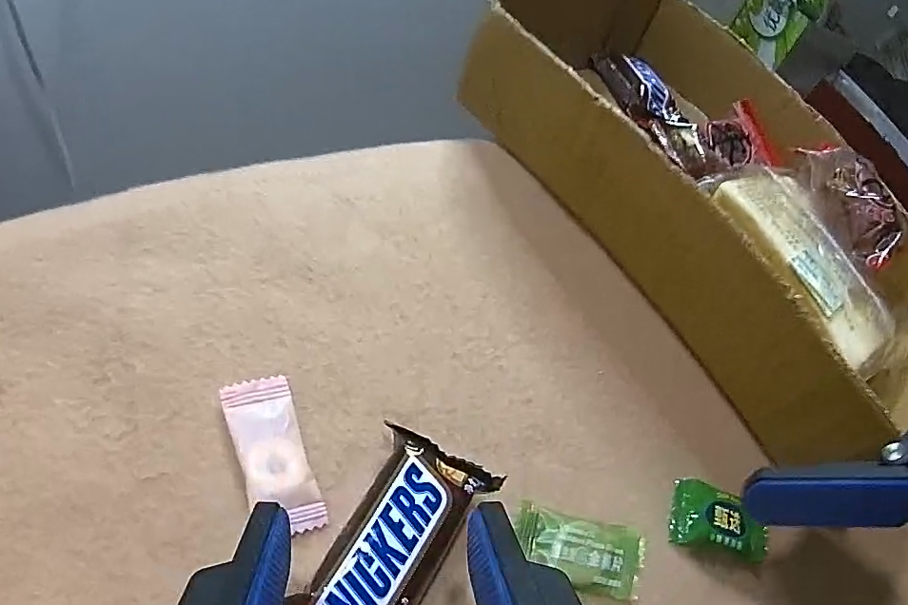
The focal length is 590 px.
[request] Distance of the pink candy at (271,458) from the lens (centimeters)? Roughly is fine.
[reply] Around 17 centimeters
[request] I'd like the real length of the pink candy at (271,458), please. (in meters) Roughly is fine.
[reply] Around 0.05 meters
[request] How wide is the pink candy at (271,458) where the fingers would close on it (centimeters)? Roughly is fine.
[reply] Around 2 centimeters
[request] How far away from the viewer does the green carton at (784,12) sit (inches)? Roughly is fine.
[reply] Around 23 inches
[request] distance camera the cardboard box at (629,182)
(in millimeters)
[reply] Around 198 millimeters
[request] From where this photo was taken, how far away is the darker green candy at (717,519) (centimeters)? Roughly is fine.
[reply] Around 18 centimeters
